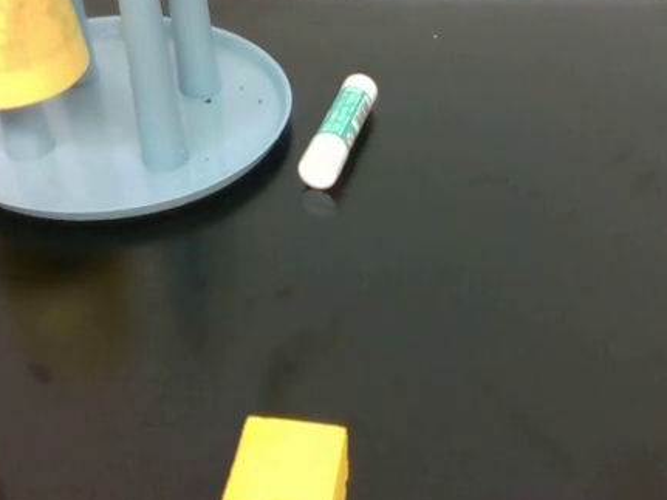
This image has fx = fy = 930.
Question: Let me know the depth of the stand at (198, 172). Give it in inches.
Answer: Approx. 19.3 in.

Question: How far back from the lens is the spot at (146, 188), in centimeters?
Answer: Approx. 48.3 cm.

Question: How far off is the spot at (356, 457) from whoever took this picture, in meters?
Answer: Approx. 0.355 m.

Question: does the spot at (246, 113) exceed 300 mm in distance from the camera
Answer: Yes.

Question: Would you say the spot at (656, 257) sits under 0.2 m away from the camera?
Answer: No.

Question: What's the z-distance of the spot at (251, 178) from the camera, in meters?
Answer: Approx. 0.491 m.

